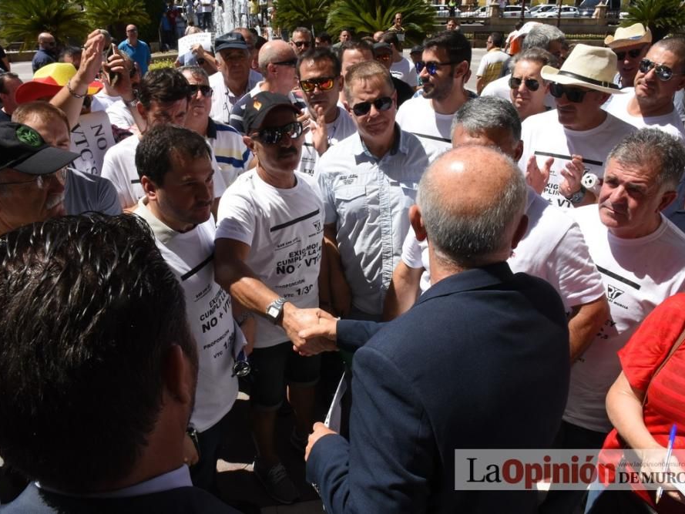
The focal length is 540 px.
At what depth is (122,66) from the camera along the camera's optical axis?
15.3 feet

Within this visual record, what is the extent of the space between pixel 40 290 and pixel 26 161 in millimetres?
1649

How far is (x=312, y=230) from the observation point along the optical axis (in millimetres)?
3013

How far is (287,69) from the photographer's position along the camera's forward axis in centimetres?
527

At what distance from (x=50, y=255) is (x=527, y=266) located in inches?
75.4

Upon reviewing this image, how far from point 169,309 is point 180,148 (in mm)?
1502

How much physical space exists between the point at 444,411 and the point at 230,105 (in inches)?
206

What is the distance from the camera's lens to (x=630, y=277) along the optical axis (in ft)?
8.26

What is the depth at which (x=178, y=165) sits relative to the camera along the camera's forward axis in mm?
2344

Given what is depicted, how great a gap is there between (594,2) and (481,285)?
46.1 m

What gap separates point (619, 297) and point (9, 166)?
2755mm

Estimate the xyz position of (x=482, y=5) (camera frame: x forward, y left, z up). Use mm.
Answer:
(45778, -11833, 21214)

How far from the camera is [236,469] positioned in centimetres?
339

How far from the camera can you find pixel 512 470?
1551 mm

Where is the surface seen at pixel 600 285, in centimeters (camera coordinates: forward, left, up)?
(236, -112, -12)

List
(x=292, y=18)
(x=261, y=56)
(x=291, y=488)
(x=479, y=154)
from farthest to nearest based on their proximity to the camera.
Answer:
(x=292, y=18)
(x=261, y=56)
(x=291, y=488)
(x=479, y=154)

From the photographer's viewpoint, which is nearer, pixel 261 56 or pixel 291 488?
pixel 291 488

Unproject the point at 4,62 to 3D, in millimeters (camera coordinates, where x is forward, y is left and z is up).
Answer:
(11488, 7316, 4215)

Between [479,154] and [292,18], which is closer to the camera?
[479,154]

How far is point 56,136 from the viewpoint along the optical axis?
3.13m

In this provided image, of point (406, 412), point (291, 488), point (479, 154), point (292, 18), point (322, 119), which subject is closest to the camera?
point (406, 412)

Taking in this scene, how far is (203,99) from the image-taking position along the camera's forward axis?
4.28m

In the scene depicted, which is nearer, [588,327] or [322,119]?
[588,327]
